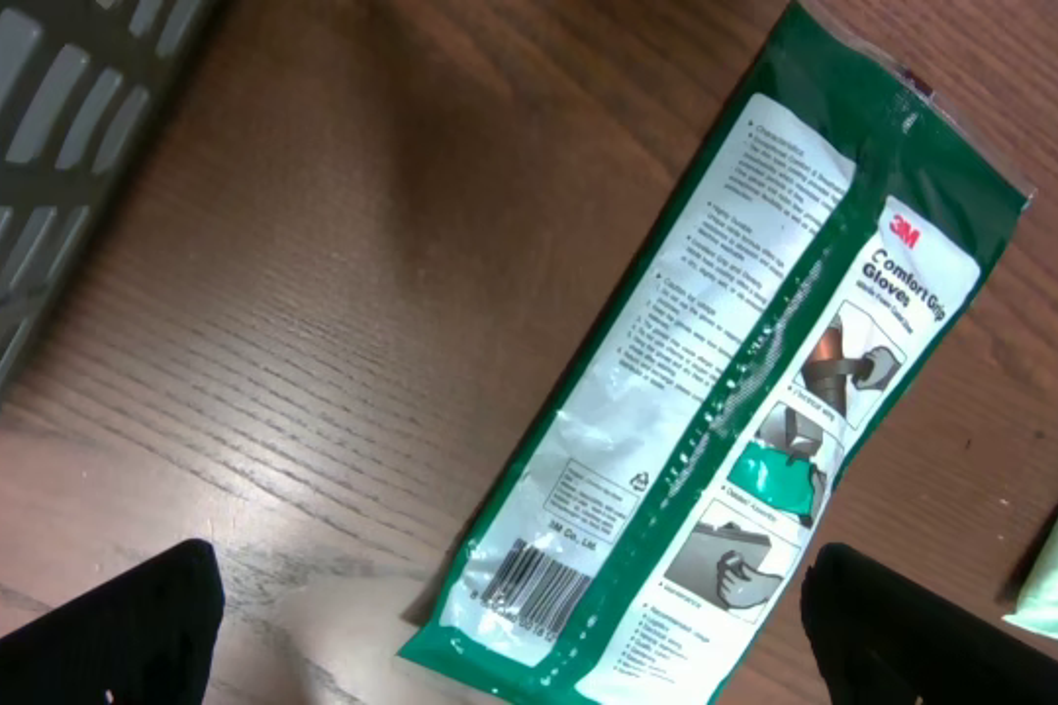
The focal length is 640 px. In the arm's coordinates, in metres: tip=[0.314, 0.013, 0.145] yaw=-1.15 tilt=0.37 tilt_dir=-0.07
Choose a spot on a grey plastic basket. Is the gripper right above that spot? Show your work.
Grey plastic basket: pixel (22, 81)
Spot straight below the gripper: (433, 387)
Gap right in the image ≈ -0.081 m
Gap up in the image ≈ 0.079 m
Image right, in the arm's axes = (cos(yaw), sin(yaw)) = (cos(-1.15), sin(-1.15)) = (0.408, -0.913)
Image up, in the arm's axes = (-sin(yaw), cos(yaw)) = (0.913, 0.408)
Move = gap right * image right + gap up * image up = -0.081 * (0.408, -0.913) + 0.079 * (0.913, 0.408) = (0.039, 0.106) m
Target = tip + move = (0.314, 0.013) + (0.039, 0.106) = (0.353, 0.119) m
Distance to move = sqrt(0.039^2 + 0.106^2) = 0.113 m
Lined up (within 0.02 m)? 0.113 >= 0.02, so no
